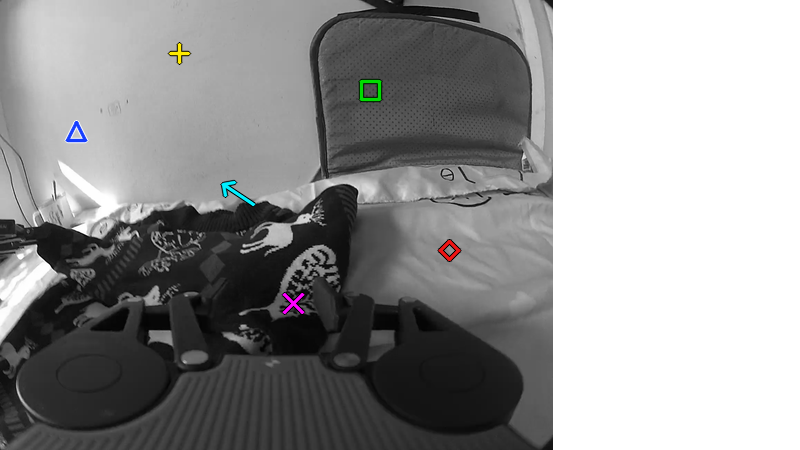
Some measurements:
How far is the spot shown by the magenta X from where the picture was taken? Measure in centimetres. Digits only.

15.7

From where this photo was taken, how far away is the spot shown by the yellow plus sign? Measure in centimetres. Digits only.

33.5

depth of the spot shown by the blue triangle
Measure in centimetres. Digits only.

45.5

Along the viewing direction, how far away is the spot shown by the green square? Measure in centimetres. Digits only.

29.3

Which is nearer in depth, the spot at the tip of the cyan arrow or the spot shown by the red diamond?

spot shown by the red diamond

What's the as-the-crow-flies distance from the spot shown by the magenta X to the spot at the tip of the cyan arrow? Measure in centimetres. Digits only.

32.5

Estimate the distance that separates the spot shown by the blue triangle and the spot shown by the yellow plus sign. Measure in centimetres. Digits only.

33.4

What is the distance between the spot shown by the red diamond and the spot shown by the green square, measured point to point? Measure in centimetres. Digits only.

22.6

